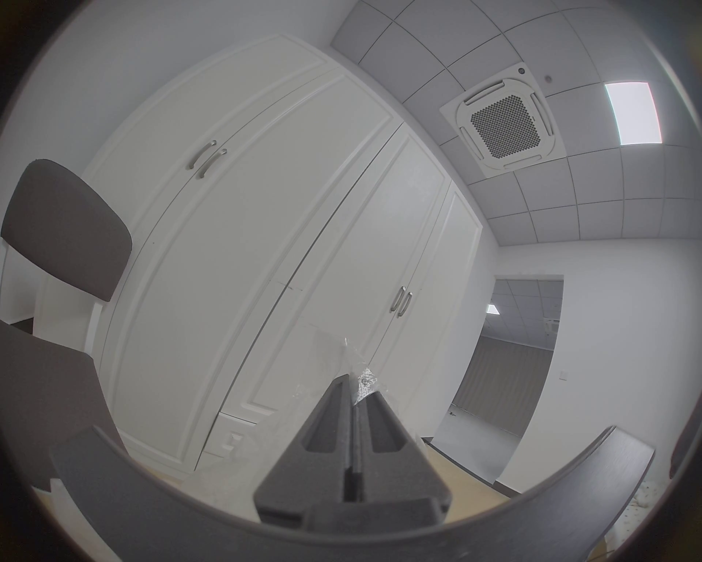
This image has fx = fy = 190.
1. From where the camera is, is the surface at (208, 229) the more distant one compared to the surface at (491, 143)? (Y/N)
N.
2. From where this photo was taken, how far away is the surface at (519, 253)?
It's 208.7 cm away.
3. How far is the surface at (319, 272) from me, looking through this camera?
Depth: 56.3 cm.
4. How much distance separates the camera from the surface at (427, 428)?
It's roughly 176.3 cm from the lens.
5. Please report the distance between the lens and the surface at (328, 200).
About 56.6 cm.
